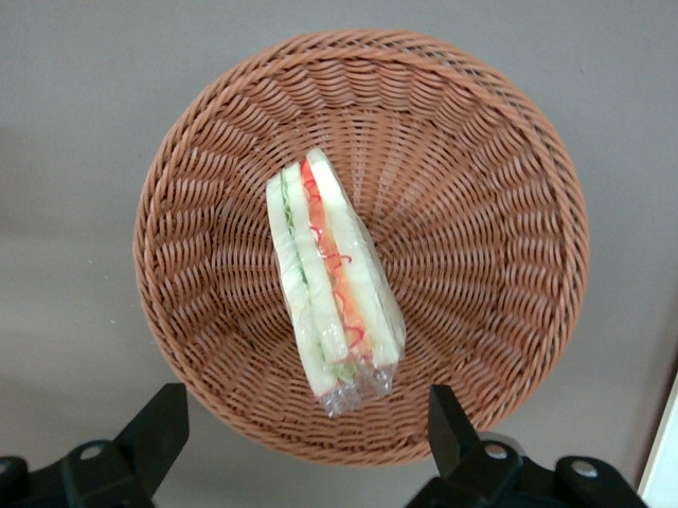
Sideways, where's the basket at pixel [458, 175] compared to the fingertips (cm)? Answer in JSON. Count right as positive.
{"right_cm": 9.5}
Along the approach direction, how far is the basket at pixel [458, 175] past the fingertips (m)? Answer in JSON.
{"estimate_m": 0.140}
